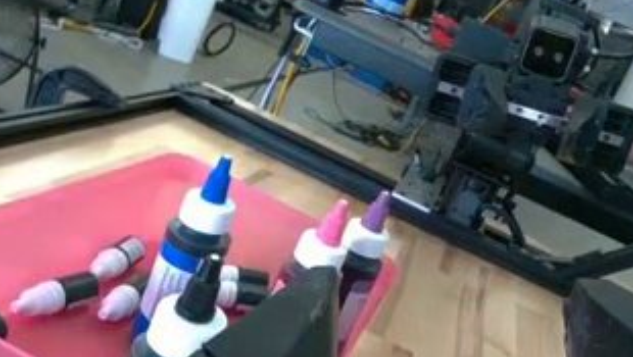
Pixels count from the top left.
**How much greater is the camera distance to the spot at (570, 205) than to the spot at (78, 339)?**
0.36 meters, approximately.

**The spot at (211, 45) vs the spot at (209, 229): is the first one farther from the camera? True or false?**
true

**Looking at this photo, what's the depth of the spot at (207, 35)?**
3.69 meters, roughly.

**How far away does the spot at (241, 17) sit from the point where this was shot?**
3.99 meters or so.

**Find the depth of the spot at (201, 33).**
Around 3.54 meters.

